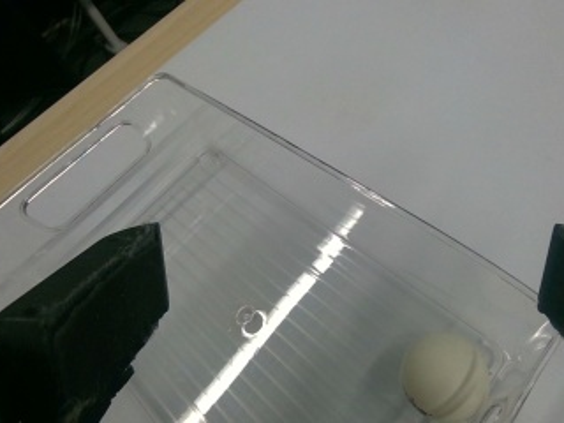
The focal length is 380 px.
Q1. Give the pixel coordinates of a ball. Format: JSON
A1. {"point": [446, 372]}

